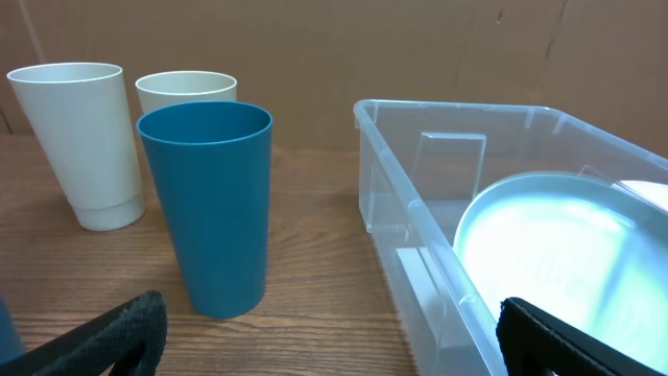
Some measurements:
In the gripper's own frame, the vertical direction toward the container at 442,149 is down.
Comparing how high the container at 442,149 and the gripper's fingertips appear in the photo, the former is higher.
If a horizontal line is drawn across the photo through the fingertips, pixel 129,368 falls below it.
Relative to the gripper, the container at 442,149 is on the right.
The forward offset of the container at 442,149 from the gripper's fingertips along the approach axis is 33.1 centimetres.
